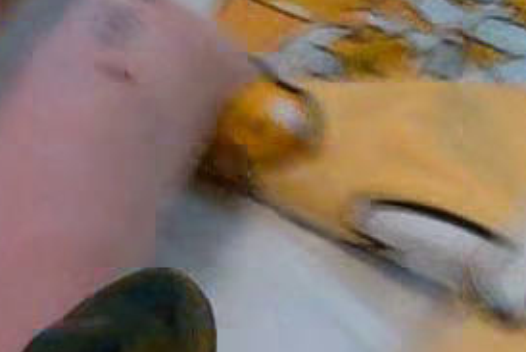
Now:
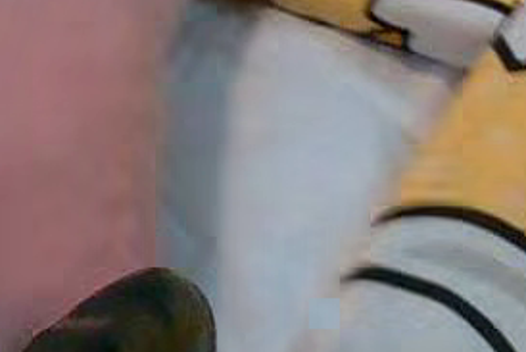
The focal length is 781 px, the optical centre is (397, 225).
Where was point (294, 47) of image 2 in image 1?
[276, 255]
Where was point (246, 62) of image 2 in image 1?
[224, 274]
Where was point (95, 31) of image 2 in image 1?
[32, 305]
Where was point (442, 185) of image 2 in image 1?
out of view
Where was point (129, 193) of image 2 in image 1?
out of view
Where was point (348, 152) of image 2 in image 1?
out of view
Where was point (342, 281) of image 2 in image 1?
out of view
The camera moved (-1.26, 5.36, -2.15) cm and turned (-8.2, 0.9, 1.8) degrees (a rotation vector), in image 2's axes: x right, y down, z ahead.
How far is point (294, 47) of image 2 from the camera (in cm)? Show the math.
Match in image 1: (276, 255)
Lens distortion: small
With the camera's turn undone = (276, 255) rotated by (8.2, -0.9, -1.8) degrees = (262, 147)
Shift in y = 147 - 47 = 100 px
Pixels from centre = 147 - 225 = -78 px
Depth = (focal length · move down - pixels from centre · move ahead) / shift = (781 · 5.36 - (-78) · (-2.15)) / 100 = (4186.16 - 167.7) / 100 = 4018.46 / 100 = 40.2 cm
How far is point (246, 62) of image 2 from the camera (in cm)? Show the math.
Match in image 1: (224, 274)
Lens distortion: small
With the camera's turn undone = (224, 274) rotated by (8.2, -0.9, -1.8) degrees = (211, 168)
Shift in y = 168 - 62 = 106 px
Pixels from centre = 168 - 225 = -57 px
Depth = (focal length · move down - pixels from centre · move ahead) / shift = (781 · 5.36 - (-57) · (-2.15)) / 106 = (4186.16 - 122.55) / 106 = 4063.61 / 106 = 38.3 cm
